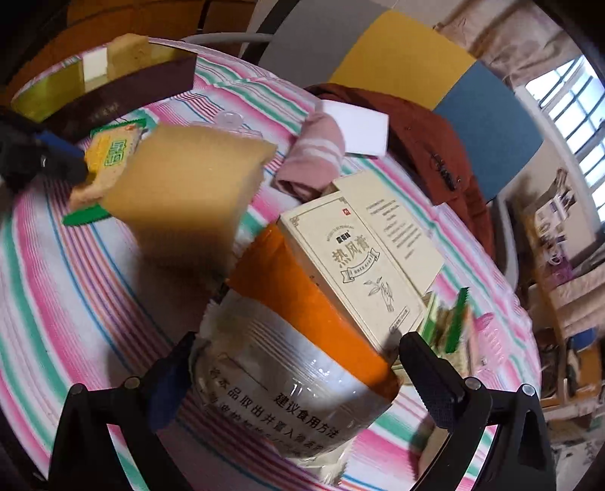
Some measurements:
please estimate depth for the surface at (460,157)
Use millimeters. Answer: 278 millimeters
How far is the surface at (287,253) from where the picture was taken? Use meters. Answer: 0.097 meters
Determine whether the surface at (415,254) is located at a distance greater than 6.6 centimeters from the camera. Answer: yes
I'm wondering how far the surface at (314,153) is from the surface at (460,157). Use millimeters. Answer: 279 millimeters
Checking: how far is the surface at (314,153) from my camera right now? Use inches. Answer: 6.8 inches
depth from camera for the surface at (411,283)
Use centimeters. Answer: 13.3 centimeters
